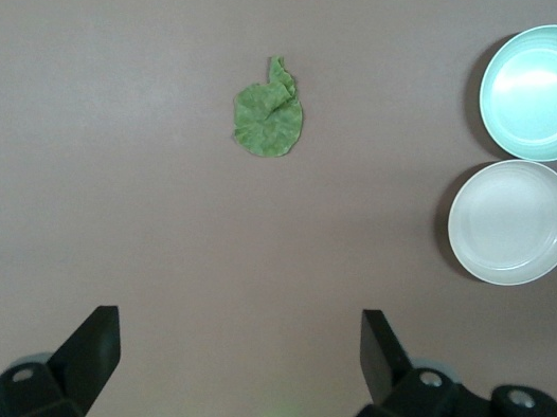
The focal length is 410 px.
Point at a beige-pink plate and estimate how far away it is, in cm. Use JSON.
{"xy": [511, 221], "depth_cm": 64.1}
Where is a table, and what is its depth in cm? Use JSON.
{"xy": [240, 340], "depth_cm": 67.8}
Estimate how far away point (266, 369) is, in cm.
68.4
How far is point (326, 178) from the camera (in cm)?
64.2
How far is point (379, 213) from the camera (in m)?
0.649
